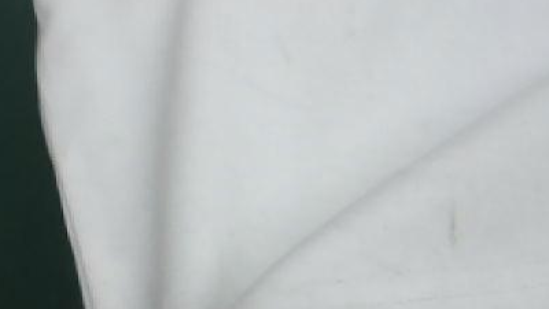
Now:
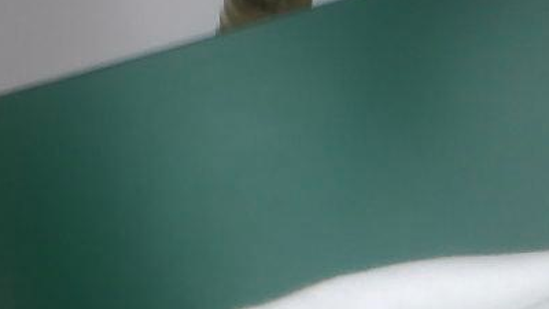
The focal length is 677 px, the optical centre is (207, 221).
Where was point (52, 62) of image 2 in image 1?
out of view
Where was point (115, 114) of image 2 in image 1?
out of view
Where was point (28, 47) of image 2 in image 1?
out of view
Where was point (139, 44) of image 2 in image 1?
out of view
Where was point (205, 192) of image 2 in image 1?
out of view
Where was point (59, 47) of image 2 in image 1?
out of view
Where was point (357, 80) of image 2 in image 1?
out of view
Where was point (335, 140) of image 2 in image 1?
out of view
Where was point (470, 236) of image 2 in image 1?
out of view
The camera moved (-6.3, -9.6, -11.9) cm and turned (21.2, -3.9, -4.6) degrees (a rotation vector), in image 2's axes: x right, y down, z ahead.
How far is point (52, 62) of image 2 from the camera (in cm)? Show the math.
In image 1: out of view, so can't triangulate
Depth: about 152.1 cm
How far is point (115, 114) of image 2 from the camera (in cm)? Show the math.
In image 1: out of view, so can't triangulate
Depth: about 55.7 cm
